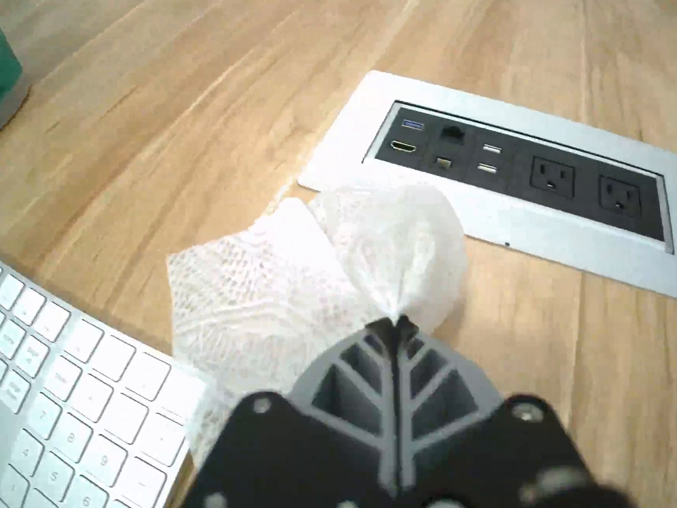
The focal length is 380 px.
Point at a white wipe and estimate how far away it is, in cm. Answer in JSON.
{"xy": [267, 295], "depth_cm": 15.7}
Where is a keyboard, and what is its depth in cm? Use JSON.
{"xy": [56, 418], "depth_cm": 12.8}
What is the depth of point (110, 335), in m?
0.150
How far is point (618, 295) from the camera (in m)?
0.183
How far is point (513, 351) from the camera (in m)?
0.165
